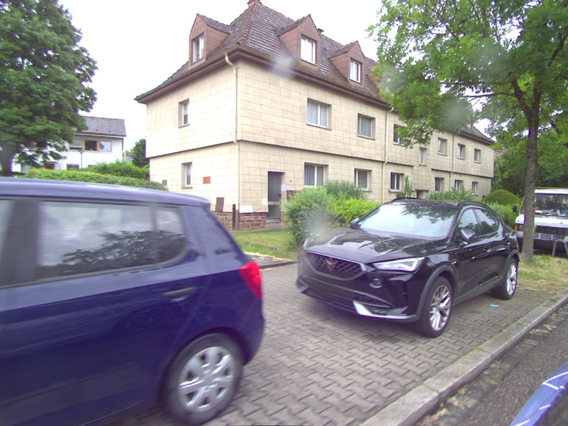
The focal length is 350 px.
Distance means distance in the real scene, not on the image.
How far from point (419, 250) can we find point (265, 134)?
32.9 ft

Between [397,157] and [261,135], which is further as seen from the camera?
[397,157]

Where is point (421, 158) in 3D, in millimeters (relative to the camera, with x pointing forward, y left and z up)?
(22185, -8512, 3278)

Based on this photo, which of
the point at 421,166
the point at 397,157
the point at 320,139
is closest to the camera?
the point at 320,139

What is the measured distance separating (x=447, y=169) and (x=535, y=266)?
18406mm

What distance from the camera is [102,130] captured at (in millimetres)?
37856

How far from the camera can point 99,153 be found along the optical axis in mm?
37795

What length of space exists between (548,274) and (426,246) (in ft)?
18.6

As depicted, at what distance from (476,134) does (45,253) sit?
3129 cm

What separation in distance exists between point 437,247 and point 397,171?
1770cm

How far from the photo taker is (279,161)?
14032 millimetres

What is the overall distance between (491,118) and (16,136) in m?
26.0

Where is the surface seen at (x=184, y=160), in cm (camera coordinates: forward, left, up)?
(1561, 445, 227)

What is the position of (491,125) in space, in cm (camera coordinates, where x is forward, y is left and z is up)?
(1122, -646, 264)

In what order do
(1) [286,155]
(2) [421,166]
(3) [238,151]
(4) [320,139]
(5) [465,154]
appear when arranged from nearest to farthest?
(3) [238,151]
(1) [286,155]
(4) [320,139]
(2) [421,166]
(5) [465,154]

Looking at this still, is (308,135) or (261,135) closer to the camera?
(261,135)

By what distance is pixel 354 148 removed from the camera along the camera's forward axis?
17.3 meters

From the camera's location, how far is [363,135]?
17782 millimetres

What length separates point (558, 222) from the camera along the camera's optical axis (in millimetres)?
11109

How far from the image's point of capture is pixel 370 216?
5681 mm

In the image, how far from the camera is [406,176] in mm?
21347

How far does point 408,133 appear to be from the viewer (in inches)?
391

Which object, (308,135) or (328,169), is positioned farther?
(328,169)
